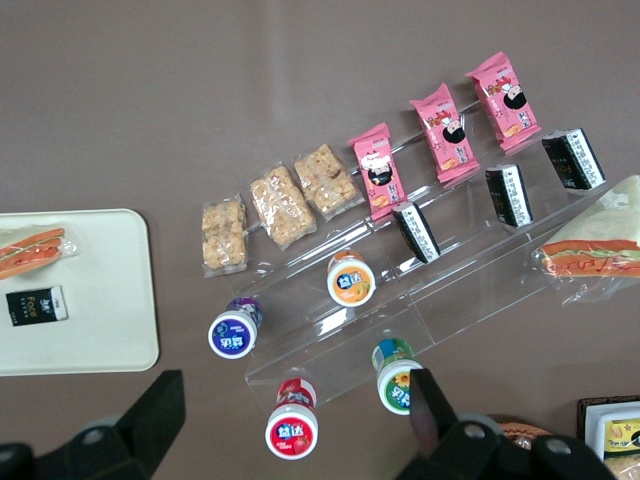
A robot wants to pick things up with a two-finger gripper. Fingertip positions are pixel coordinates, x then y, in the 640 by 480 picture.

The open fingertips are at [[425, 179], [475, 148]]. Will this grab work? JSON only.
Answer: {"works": true}

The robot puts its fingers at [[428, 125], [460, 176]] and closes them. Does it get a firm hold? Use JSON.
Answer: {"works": false, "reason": "too_narrow"}

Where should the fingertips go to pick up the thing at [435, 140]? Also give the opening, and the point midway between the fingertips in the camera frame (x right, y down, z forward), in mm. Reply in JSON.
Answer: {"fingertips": [[411, 146], [469, 132]], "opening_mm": 86, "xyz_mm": [168, -146, 556]}

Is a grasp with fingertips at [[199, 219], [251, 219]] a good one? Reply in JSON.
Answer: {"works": true}

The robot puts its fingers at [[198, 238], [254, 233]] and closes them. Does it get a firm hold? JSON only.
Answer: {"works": true}

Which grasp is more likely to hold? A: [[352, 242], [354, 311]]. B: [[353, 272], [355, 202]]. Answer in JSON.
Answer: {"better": "A", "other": "finger_hits_object"}

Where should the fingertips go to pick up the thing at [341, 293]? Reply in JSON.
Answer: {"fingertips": [[320, 285], [378, 269]]}

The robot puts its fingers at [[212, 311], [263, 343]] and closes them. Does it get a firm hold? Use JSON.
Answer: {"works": true}

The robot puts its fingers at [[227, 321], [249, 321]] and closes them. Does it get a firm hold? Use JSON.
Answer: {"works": false, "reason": "too_narrow"}

